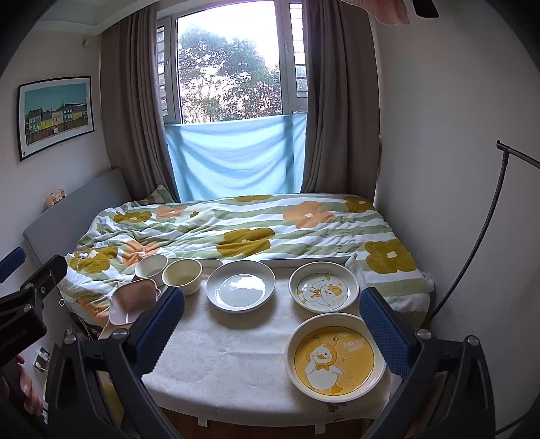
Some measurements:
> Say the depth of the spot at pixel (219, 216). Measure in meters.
1.27 m.
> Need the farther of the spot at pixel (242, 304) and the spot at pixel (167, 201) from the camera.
The spot at pixel (167, 201).
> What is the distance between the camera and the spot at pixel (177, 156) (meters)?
1.62 m.
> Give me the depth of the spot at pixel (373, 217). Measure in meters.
1.17 m.
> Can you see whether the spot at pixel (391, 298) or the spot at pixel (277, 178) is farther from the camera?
The spot at pixel (277, 178).
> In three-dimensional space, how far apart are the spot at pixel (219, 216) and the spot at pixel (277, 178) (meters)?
0.69 m.
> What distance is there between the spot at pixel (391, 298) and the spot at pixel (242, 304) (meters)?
0.56 m.
